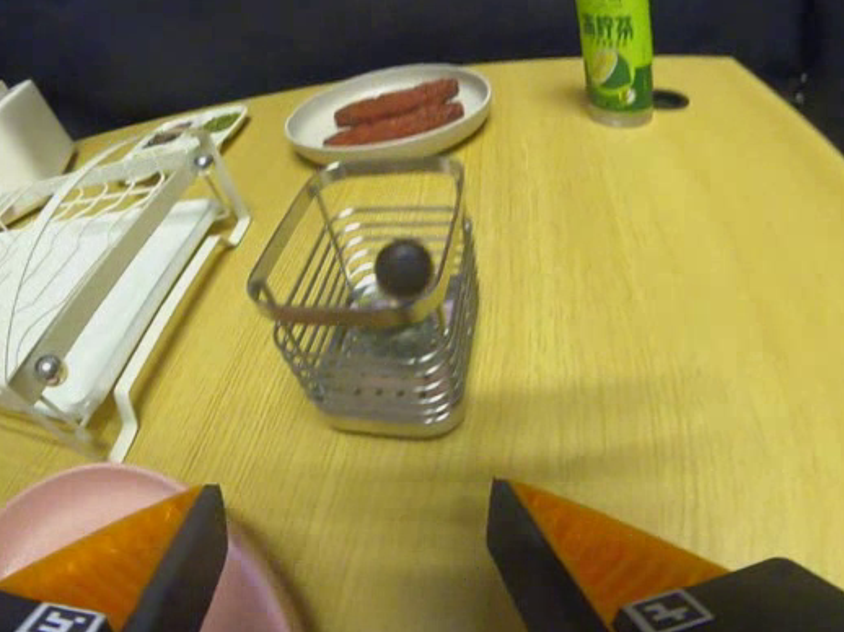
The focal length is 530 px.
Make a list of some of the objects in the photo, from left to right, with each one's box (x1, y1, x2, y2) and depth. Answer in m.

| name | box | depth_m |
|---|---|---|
| white oval plate | [285, 64, 492, 163] | 0.520 |
| red sausage | [334, 78, 459, 127] | 0.496 |

